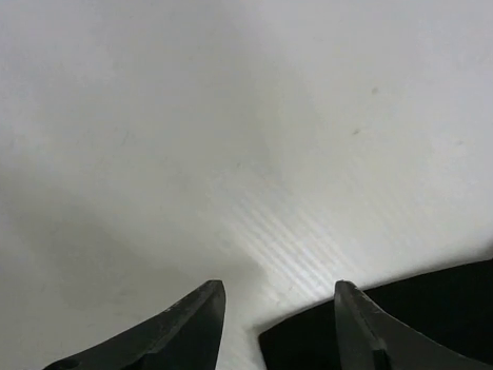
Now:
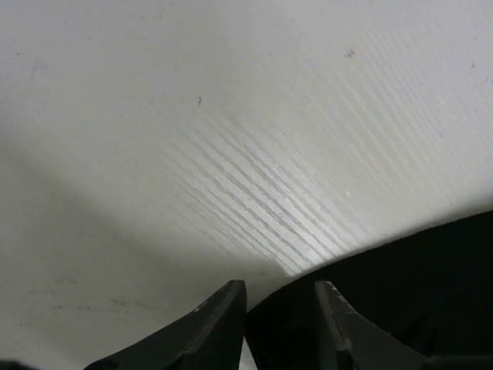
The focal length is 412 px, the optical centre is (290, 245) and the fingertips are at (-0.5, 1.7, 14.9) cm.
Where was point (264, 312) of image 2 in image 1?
[278, 334]
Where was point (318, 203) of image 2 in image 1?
[328, 248]
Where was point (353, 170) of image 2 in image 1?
[357, 222]
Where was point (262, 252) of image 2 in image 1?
[279, 283]
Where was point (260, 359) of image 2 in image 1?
out of view
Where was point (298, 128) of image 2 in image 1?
[313, 187]
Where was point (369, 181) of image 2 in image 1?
[370, 232]
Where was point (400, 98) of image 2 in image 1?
[398, 167]
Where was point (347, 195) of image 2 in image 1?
[351, 243]
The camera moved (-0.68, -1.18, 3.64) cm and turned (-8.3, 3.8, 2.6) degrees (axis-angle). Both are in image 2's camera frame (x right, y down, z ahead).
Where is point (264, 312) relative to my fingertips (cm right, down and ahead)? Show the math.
In image 1: (278, 334)
Lens distortion: small
Without the rotation = (278, 334) rotated by (8.3, -3.8, -2.6) degrees = (254, 274)
Disparity in y = 274 - 312 = -38 px
Pixels from centre = 274 - 245 = 29 px
Depth = (focal length * move down - pixels from centre * move ahead) / disparity = (412 * (-1.18) - 29 * 3.64) / (-38) = (-486.16 - 105.56) / (-38) = -591.72 / (-38) = 15.6 cm
Right of the camera = (x - centre x) * depth / focal length = (264 - 290) * 15.6 / 412 = -1.0 cm
Down from the camera = (y - centre y) * depth / focal length = (312 - 245) * 15.6 / 412 = 2.5 cm
From the fingertips = (right, down, depth) - fingertips = (-1.0, 2.5, 15.6) - (-0.5, 1.7, 14.9) = (-0.5, 0.8, 0.7) cm
If I closed now, would that point be between the fingertips? maybe
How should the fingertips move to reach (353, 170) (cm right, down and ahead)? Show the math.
In image 1: (357, 222)
Lens distortion: small
Without the rotation = (357, 222) rotated by (8.3, -3.8, -2.6) degrees = (328, 159)
Disparity in x = 328 - 353 = -25 px
Pixels from centre = 328 - 290 = 38 px
Depth = (focal length * move right - pixels from centre * move ahead) / disparity = (412 * (-0.68) - 38 * 3.64) / (-25) = (-280.16 - 138.32) / (-25) = -418.48 / (-25) = 16.7 cm
Right of the camera = (x - centre x) * depth / focal length = (353 - 290) * 16.7 / 412 = 2.6 cm
Down from the camera = (y - centre y) * depth / focal length = (170 - 245) * 16.7 / 412 = -3.0 cm
From the fingertips = (right, down, depth) - fingertips = (2.6, -3.0, 16.7) - (-0.5, 1.7, 14.9) = (3.1, -4.7, 1.8) cm
If I closed now, would that point be between the fingertips? no
